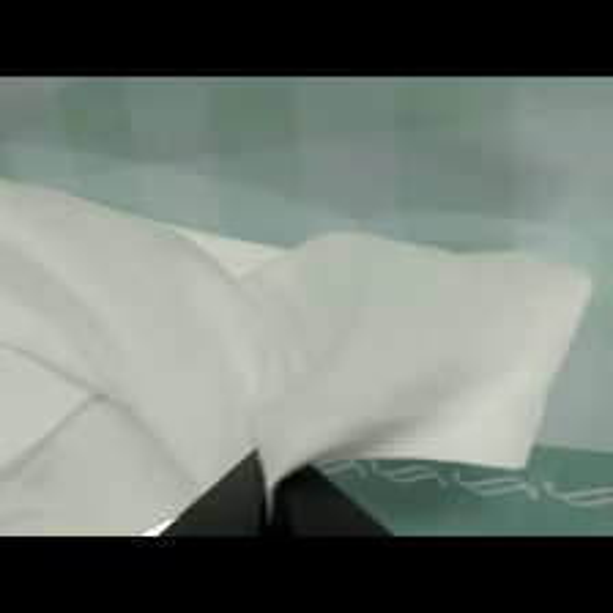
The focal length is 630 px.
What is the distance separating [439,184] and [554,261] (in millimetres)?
48

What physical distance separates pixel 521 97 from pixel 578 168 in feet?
0.099

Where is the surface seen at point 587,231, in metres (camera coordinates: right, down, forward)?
(0.108, -0.037, 0.211)

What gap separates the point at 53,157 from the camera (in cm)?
30.3

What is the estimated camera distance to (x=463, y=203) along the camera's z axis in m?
0.226

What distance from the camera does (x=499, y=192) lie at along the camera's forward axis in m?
0.219

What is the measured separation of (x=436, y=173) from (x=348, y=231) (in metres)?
0.039

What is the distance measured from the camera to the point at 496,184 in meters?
0.219

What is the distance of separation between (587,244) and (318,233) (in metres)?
0.097

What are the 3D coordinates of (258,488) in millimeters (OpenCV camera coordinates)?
(-2, 37, 160)

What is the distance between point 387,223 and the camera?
240 millimetres

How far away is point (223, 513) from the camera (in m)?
0.142

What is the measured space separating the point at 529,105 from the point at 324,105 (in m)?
0.073

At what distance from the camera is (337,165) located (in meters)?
0.243

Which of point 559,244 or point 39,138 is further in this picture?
point 39,138

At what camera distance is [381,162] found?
235 millimetres

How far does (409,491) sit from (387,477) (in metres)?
0.011

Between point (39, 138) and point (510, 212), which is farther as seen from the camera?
point (39, 138)

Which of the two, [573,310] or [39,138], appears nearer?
[573,310]

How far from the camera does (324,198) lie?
249 mm

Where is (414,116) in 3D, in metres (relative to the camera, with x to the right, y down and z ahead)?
(0.053, -0.081, 0.225)
